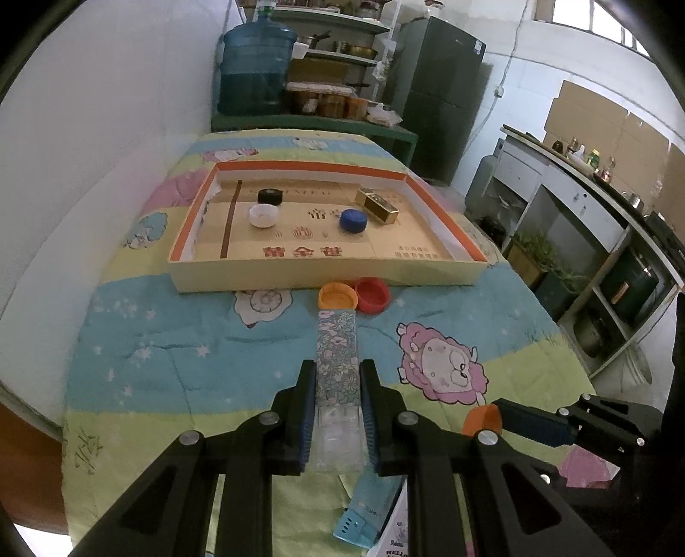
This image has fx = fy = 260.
In this photo, of the spot at x=177, y=197 and the spot at x=176, y=257, the more distant one is the spot at x=177, y=197.
In this photo, of the spot at x=296, y=339 and the spot at x=193, y=240, the more distant one is the spot at x=193, y=240.
The camera sees the spot at x=448, y=372 at a depth of 18.4 cm.
The spot at x=193, y=264 lies at roughly 17.0 cm from the camera.
The estimated depth of the spot at x=332, y=261 from the camera is 20.0 cm.
